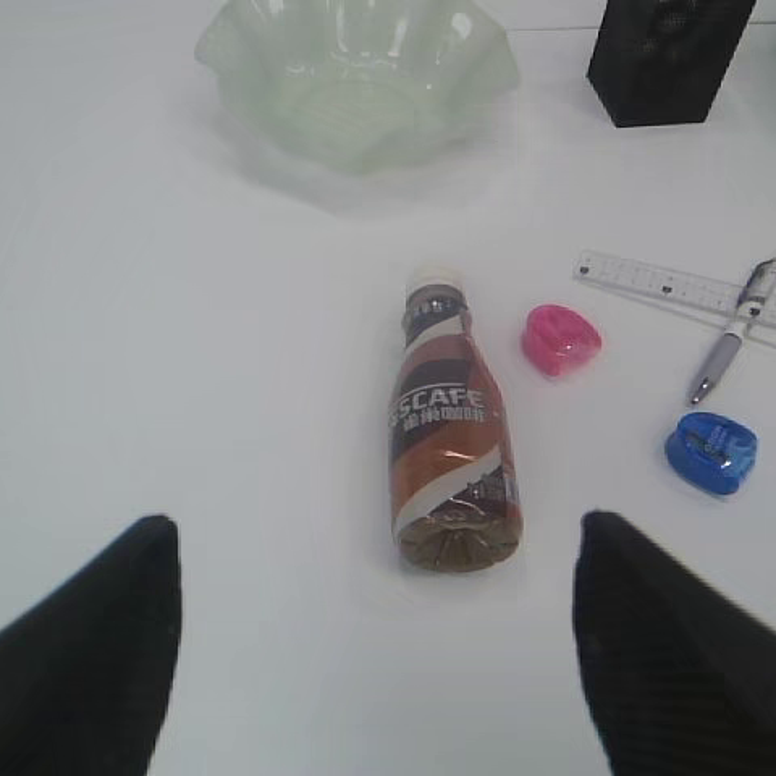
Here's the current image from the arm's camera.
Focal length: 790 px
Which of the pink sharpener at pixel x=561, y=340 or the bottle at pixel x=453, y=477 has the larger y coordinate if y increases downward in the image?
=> the bottle
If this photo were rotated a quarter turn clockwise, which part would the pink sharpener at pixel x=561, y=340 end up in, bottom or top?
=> bottom
